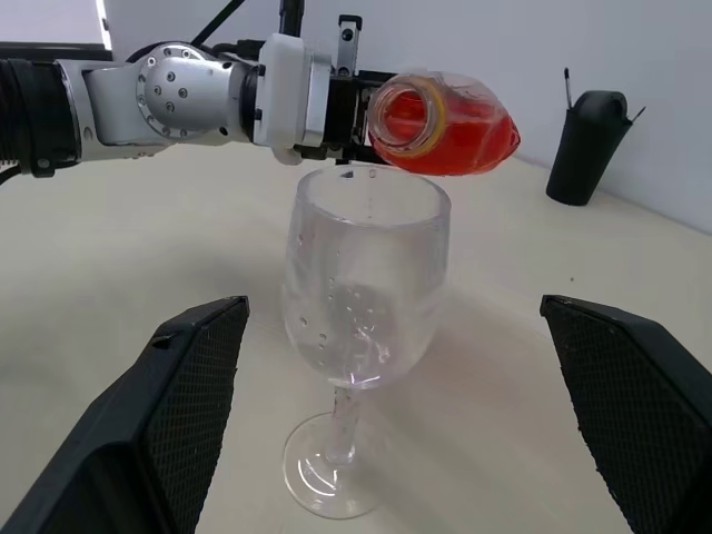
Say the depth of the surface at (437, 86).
19.2 cm
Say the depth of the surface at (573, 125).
58.4 cm
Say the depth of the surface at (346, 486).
25.4 cm
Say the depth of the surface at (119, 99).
27.5 cm
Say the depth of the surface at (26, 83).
25.3 cm
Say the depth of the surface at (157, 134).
28.7 cm
